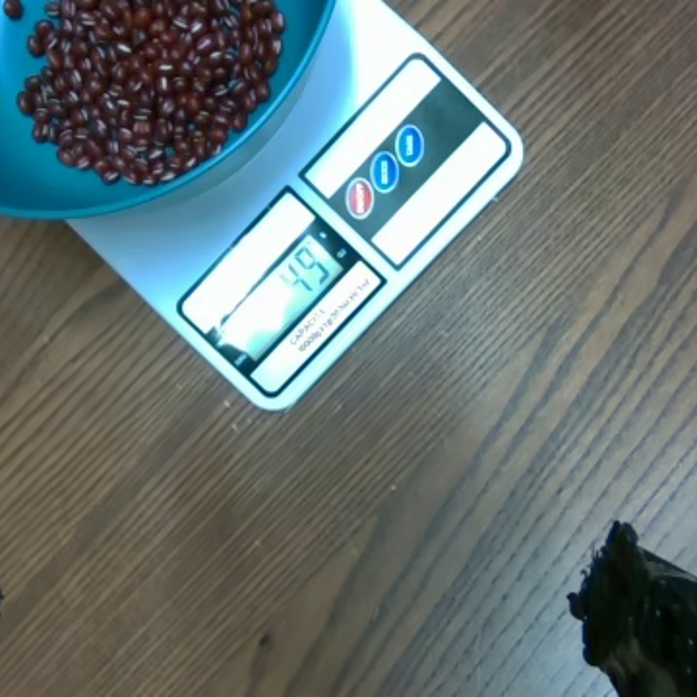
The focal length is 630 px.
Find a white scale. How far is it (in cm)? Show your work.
Pixel: (272, 260)
Opposite edges: (171, 323), (439, 55)
Span in the image = √((439 − 171)² + (323 − 55)²) = 379 px
Real span ≈ 15.1 cm
Depth = focal length × real span ÷ span in the image = 630 × 15.1 ÷ 379 = 25.1 cm
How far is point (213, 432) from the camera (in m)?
0.275
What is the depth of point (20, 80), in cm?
24.4
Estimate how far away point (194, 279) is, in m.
0.256
